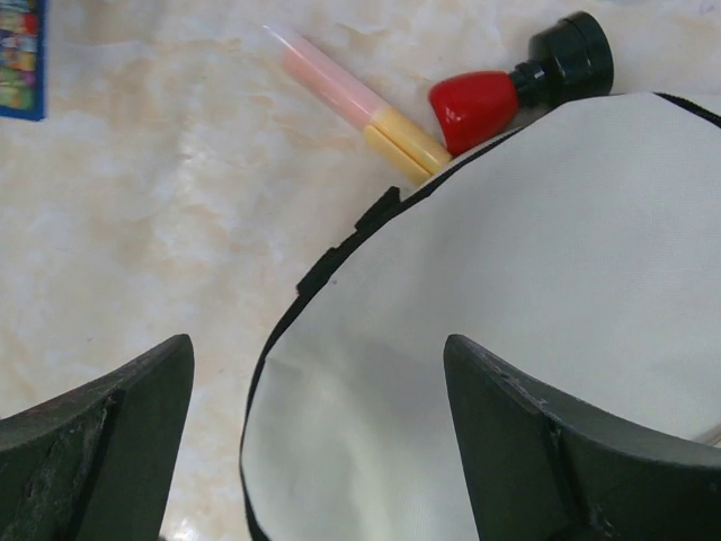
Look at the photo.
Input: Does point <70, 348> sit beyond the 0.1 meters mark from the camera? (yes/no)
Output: Yes.
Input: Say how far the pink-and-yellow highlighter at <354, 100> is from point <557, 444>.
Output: They're about 0.203 meters apart.
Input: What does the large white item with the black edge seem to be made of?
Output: It seems to be made of fabric.
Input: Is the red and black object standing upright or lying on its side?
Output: It is lying on its side.
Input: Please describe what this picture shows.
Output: A gripper with two dark fingers is above a shiny, marbled beige surface holding a white item with black edging, a pink and yellow pen-like object, a red and black object, and part of a colourful blue-edged item in the corner.
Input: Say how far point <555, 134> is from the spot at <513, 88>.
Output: Around 0.054 meters.
